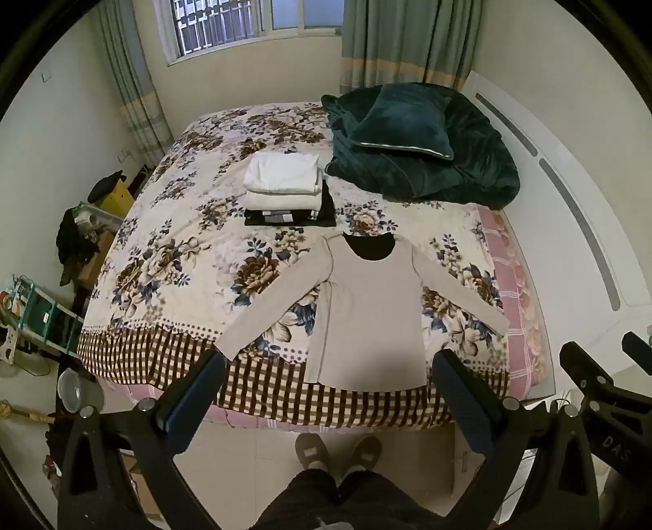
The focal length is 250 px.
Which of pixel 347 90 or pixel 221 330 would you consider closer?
pixel 221 330

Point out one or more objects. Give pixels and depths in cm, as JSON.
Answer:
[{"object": "pillow", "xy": [416, 143], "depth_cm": 77.6}, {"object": "flowered bedspread", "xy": [171, 253], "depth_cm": 79.0}]

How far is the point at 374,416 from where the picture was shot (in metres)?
0.558

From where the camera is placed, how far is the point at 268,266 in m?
0.774

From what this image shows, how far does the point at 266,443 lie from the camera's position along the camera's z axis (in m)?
0.933

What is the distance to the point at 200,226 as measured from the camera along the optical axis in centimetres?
85.2

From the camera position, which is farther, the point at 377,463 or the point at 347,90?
the point at 347,90

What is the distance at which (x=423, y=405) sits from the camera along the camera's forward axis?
558mm

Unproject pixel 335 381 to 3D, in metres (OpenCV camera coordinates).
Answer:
(0.018, 0.272, 0.597)

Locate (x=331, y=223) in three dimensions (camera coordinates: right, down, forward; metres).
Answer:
(0.013, -0.181, 0.858)

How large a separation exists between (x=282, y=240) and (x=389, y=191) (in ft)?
1.437

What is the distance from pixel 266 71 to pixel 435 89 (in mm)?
1172

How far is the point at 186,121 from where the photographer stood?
63.36 inches

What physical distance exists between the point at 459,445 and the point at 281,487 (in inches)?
33.15

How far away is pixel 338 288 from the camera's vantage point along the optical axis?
0.734m

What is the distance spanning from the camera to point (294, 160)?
775 millimetres

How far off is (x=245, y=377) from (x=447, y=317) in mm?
605
